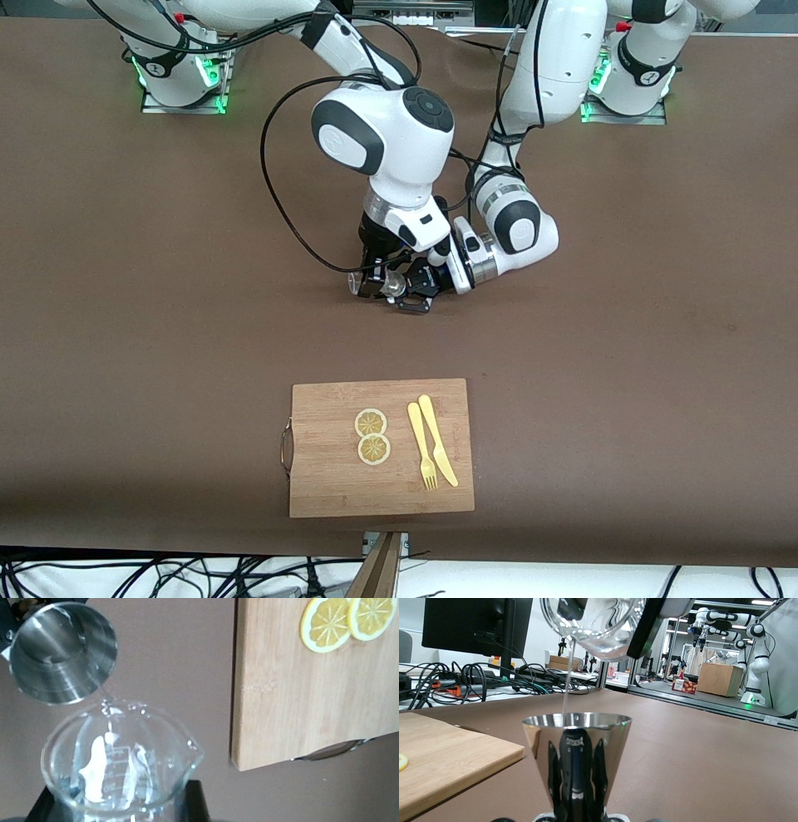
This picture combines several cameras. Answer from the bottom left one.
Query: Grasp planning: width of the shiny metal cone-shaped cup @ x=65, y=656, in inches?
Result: Something like 1.5 in.
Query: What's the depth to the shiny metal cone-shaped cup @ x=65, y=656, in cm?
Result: I'd estimate 14.9 cm.
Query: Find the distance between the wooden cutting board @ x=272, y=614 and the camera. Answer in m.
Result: Approximately 0.325 m.
